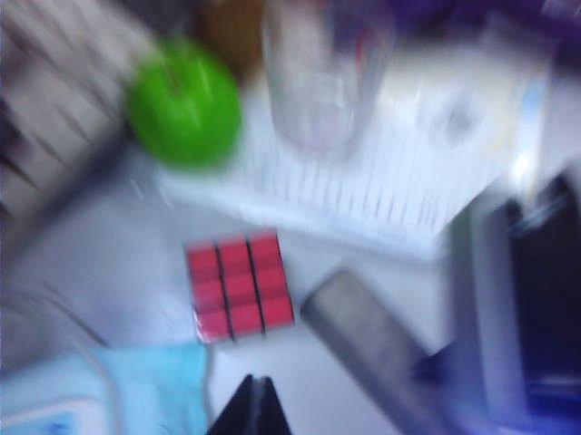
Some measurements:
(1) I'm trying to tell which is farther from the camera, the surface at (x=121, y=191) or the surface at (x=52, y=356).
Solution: The surface at (x=121, y=191)
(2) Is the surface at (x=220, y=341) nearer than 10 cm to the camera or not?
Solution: Nope
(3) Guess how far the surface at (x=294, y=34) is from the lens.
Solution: Around 29.4 cm
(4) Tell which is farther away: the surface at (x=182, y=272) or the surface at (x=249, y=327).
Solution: The surface at (x=182, y=272)
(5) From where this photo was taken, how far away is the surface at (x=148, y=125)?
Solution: Around 27.4 cm
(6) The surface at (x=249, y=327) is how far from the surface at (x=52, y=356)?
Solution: Around 14.3 cm
